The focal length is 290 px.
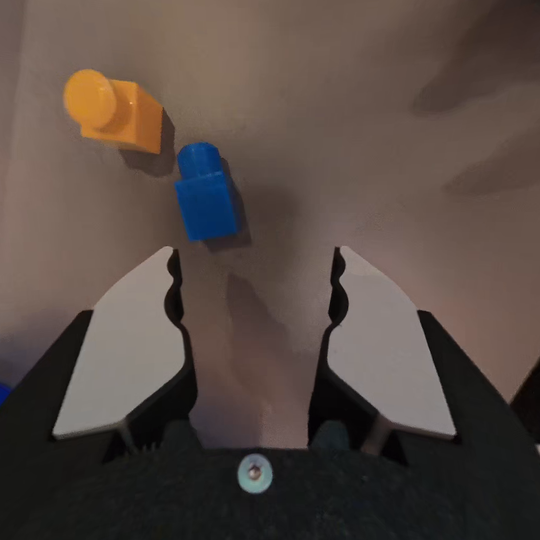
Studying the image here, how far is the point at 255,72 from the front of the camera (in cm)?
18.9

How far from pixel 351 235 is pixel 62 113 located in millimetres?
217

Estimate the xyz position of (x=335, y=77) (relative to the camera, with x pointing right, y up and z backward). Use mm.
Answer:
(41, 123, -189)

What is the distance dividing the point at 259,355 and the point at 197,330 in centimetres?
5.3

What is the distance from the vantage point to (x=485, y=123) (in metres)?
0.19

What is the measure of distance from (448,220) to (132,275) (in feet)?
0.67

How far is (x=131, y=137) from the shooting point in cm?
16.3

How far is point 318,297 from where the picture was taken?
221mm

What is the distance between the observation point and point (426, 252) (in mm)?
213

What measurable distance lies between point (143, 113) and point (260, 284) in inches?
5.23

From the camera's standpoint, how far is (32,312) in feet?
0.75

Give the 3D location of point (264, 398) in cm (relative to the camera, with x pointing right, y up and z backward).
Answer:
(-0.5, -10.5, -24.0)

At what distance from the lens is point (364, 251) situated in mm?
213

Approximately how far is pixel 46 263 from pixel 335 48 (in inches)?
9.96

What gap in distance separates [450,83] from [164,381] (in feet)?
0.76

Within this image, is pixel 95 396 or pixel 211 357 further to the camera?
pixel 211 357

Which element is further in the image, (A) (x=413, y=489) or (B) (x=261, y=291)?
(B) (x=261, y=291)

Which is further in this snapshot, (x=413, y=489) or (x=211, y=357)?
(x=211, y=357)

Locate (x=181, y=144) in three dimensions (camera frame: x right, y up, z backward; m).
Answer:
(-0.061, 0.086, -0.199)

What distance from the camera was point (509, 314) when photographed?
0.726ft

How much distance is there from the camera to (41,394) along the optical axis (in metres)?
0.06
